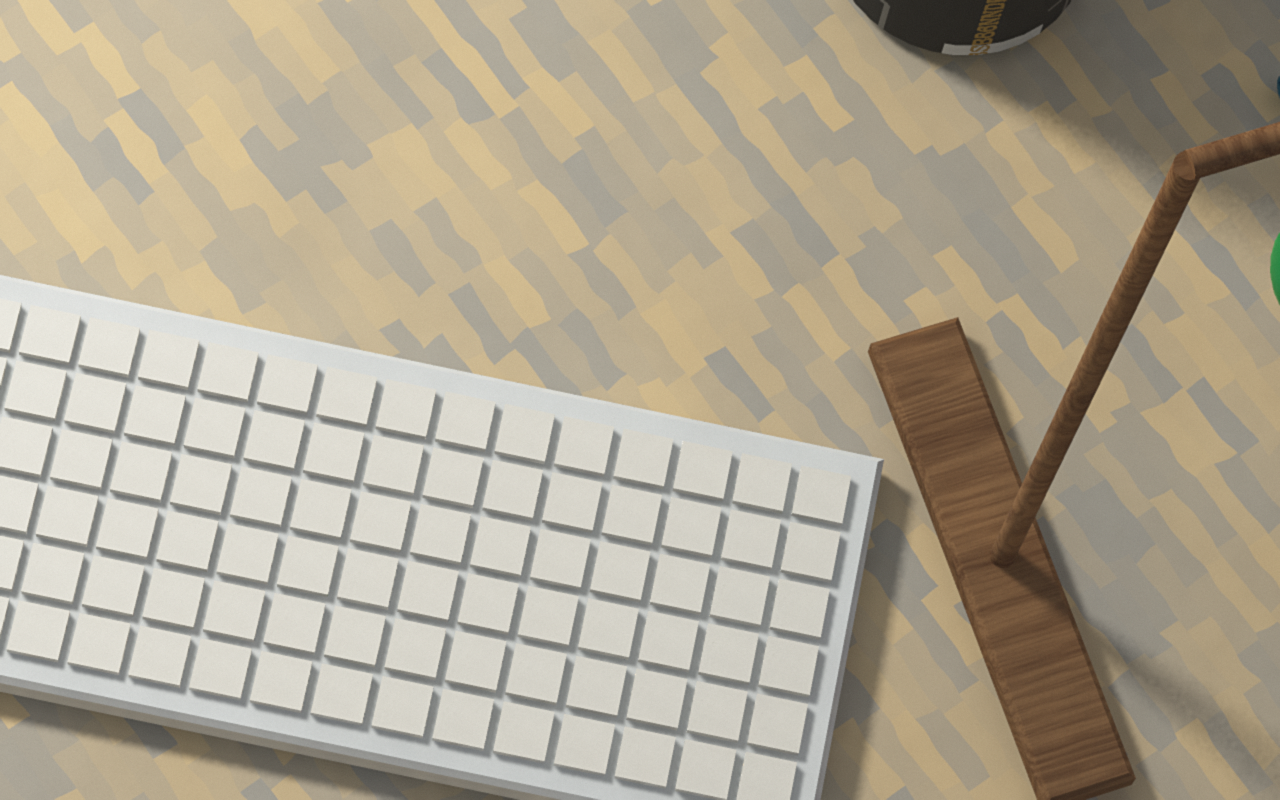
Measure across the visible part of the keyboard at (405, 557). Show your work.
Actual size ≈ 13.1 cm
Edge pixels: (362, 766), (445, 368)
Size in pixels = √((445 − 362)² + (766 − 368)²) = 407 px
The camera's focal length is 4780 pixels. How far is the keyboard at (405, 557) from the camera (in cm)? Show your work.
Distance from the camera = focal length × actual size / size in pixels = 4780 × 13.1 / 407 = 153.9 cm
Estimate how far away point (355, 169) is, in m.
1.542
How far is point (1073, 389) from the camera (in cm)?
134.9
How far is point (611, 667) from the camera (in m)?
1.475
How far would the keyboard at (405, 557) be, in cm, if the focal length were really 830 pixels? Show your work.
Distance from the camera = focal length × actual size / size in pixels = 830 × 13.1 / 407 = 26.7 cm
